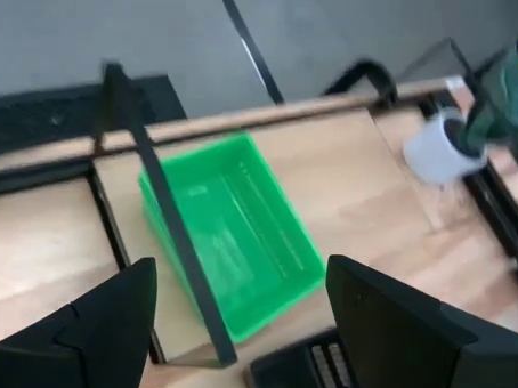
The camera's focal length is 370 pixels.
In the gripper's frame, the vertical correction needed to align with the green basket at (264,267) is 12cm down.
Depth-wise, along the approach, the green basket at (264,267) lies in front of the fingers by 23cm.
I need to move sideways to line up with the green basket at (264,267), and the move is 4cm right.
